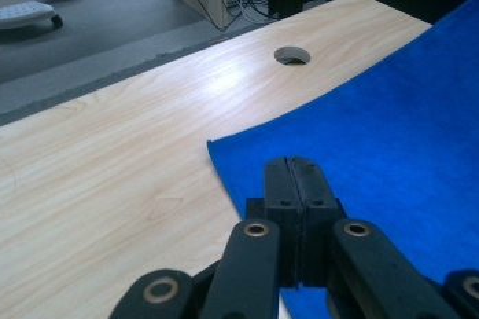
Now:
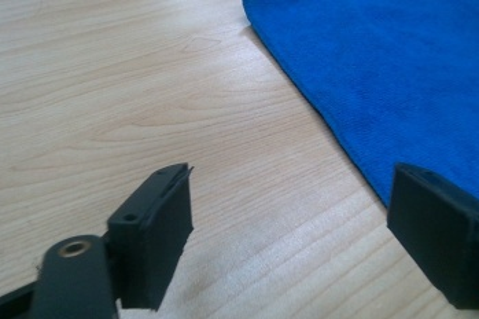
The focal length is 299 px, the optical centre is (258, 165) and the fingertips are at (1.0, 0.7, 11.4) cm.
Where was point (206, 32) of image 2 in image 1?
[169, 190]
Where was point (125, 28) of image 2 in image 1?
[95, 199]
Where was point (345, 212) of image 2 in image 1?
out of view
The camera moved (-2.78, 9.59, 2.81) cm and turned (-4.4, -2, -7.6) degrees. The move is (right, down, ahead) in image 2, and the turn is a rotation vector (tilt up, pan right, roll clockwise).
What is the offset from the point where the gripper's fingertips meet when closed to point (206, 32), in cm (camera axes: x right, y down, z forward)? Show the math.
Match in image 1: (169, 190)
Lens distortion: small
Corrected for the turn = (169, 190) rotated by (4.4, 2, 7.6) degrees = (179, 156)
Parallax in y = 156 - 32 = 124 px
Pixels from centre = 156 - 165 = -9 px
Depth = (focal length * move down - pixels from centre * move ahead) / parallax = (299 * 9.59 - (-9) * 2.81) / 124 = (2867.41 - (-25.29)) / 124 = 2892.7 / 124 = 23.3 cm
Right of the camera = (x - centre x) * depth / focal length = (206 - 258) * 23.3 / 299 = -4.1 cm
Down from the camera = (y - centre y) * depth / focal length = (32 - 165) * 23.3 / 299 = -10.4 cm
Offset = (right, down, depth) - fingertips = (-4.1, -10.4, 23.3) - (1.0, 0.7, 11.4) = (-5.1, -11.1, 11.9) cm
Would closing now pinch that exact spot? no
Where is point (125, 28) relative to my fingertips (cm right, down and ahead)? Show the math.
Match in image 1: (95, 199)
Lens distortion: small
Corrected for the turn = (95, 199) rotated by (4.4, 2, 7.6) degrees = (107, 155)
Parallax in y = 155 - 28 = 127 px
Pixels from centre = 155 - 165 = -10 px
Depth = (focal length * move down - pixels from centre * move ahead) / parallax = (299 * 9.59 - (-10) * 2.81) / 127 = (2867.41 - (-28.1)) / 127 = 2895.51 / 127 = 22.8 cm
Right of the camera = (x - centre x) * depth / focal length = (125 - 258) * 22.8 / 299 = -10.1 cm
Down from the camera = (y - centre y) * depth / focal length = (28 - 165) * 22.8 / 299 = -10.4 cm
Offset = (right, down, depth) - fingertips = (-10.1, -10.4, 22.8) - (1.0, 0.7, 11.4) = (-11.1, -11.1, 11.4) cm
Would closing now pinch that exact spot? no
